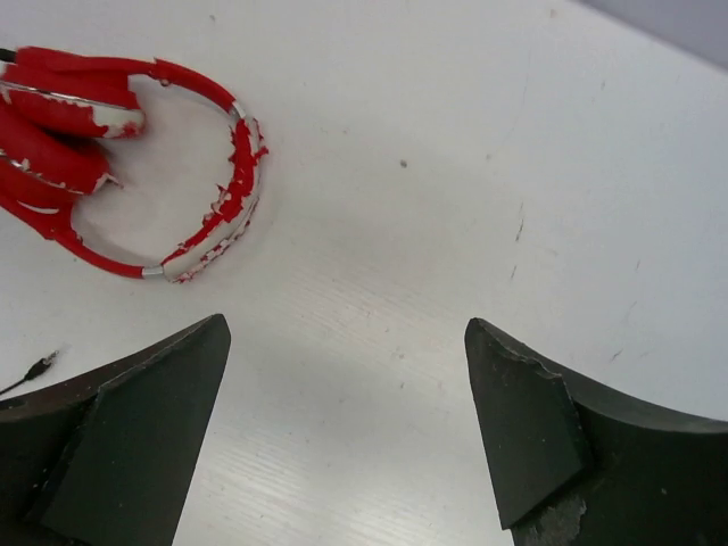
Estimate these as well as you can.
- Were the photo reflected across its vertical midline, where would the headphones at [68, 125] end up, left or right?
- Right.
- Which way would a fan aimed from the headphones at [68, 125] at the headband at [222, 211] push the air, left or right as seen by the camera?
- Right.
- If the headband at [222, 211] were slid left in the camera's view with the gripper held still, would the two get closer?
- No.
